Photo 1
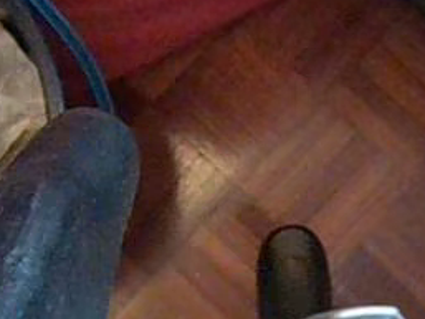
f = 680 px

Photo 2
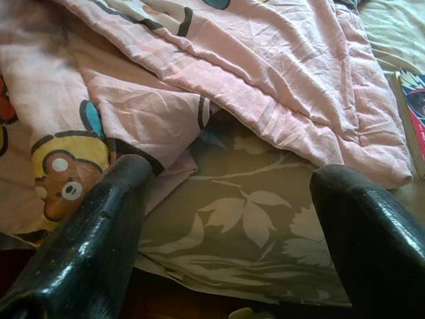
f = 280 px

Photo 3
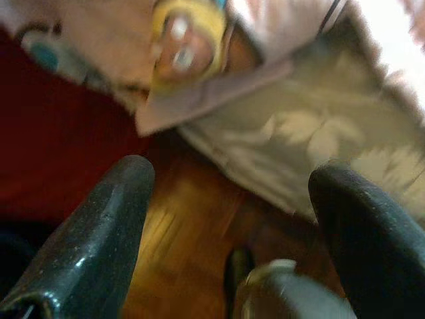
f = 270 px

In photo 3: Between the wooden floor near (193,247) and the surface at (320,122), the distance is 0.48 m.
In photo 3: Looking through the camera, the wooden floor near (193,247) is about 0.65 m away.
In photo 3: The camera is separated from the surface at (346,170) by 0.09 m.
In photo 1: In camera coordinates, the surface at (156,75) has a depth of 0.67 m.
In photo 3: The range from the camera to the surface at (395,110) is 0.25 m.
